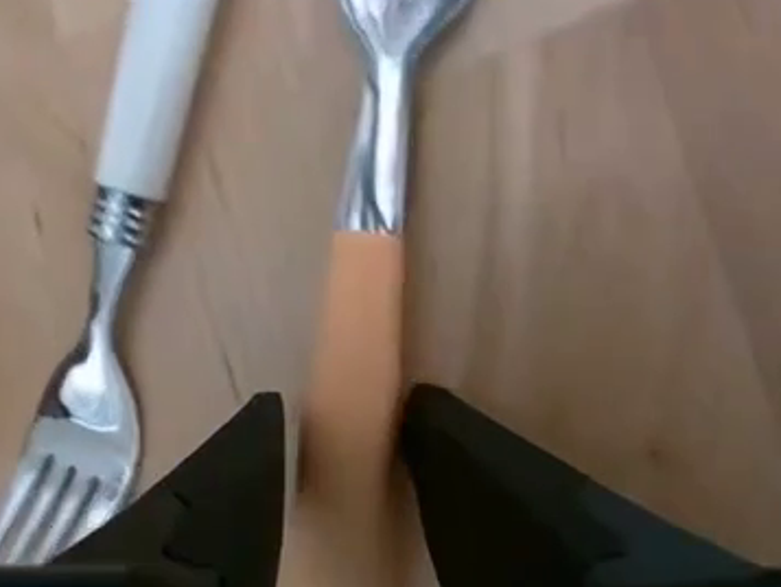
State the gripper-frame displacement from the fingertips to the orange fork @ column 351, row 314.
Move 0.3 cm left, 2.3 cm up and 1.5 cm back.
